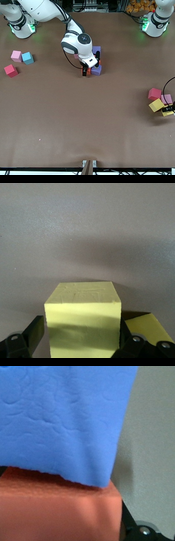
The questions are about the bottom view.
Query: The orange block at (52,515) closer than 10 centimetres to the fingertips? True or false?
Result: true
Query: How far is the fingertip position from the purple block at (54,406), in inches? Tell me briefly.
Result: Measured from the fingertips, the purple block at (54,406) is 4.2 inches away.
